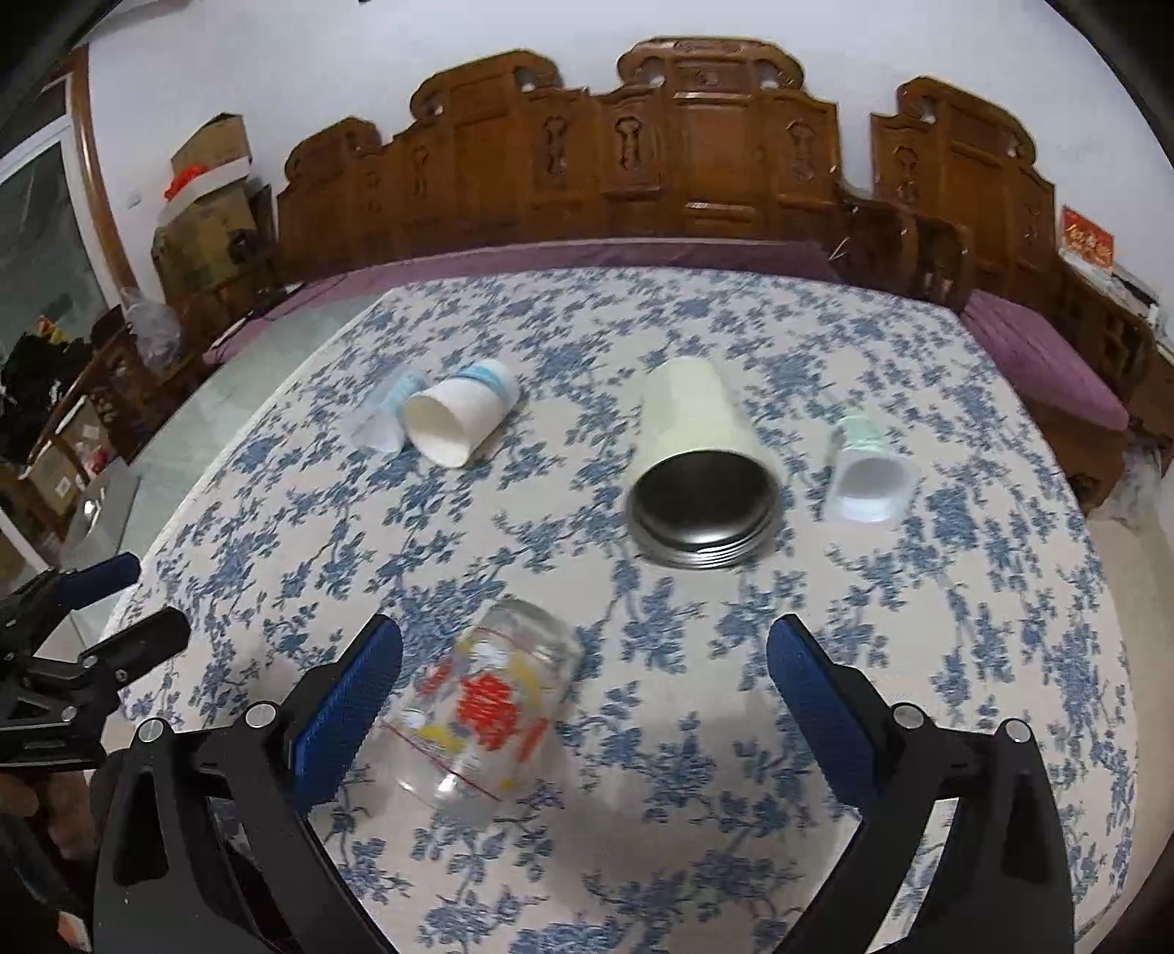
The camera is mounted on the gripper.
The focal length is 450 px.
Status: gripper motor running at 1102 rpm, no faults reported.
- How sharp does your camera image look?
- Somewhat soft and grainy
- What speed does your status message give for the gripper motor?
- The gripper motor is running at 1102 rpm.
- Of the two, the white paper cup located at (459, 423) and the cream steel-lined tumbler located at (698, 470), which is closest to the camera?
- Going with the cream steel-lined tumbler.
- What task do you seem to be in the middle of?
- It looks like I'm getting ready to pick up or sort the cups lying on the table.
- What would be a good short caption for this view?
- Cups lying on a floral-covered table
